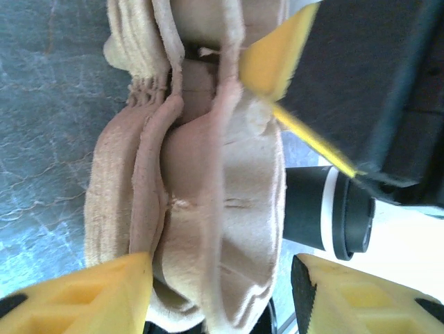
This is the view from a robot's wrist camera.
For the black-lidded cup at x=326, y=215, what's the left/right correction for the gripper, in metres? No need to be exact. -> Roughly 0.08m right for the black-lidded cup at x=326, y=215.
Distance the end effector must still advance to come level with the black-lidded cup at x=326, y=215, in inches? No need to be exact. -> 4in ahead.
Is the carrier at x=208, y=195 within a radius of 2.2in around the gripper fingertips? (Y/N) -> Y
